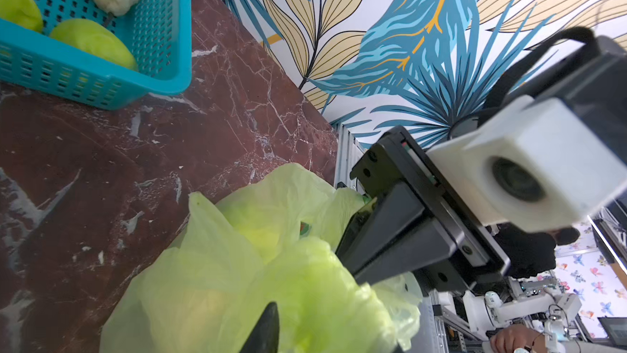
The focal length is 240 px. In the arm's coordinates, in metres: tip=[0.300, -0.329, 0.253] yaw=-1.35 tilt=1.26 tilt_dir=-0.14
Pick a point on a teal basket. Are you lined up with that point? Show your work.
Teal basket: at (50, 59)
Going straight down, the gripper lands at: (131, 340)
Offset right in the picture ≈ -0.138 m
Offset up in the picture ≈ 0.145 m
Picture right, in the arm's axes = (cos(yaw), sin(yaw)) = (cos(-1.35), sin(-1.35)) = (0.219, -0.976)
Picture up, in the arm's axes = (-sin(yaw), cos(yaw)) = (0.976, 0.219)
Move = offset right × picture right + offset up × picture up = -0.138 × (0.219, -0.976) + 0.145 × (0.976, 0.219) = (0.111, 0.166) m
New position = tip + move = (0.300, -0.329) + (0.111, 0.166) = (0.411, -0.163) m
Distance to move = √(0.111² + 0.166²) = 0.200 m
Lined up (within 0.02 m)? 0.200 ≥ 0.02, so no
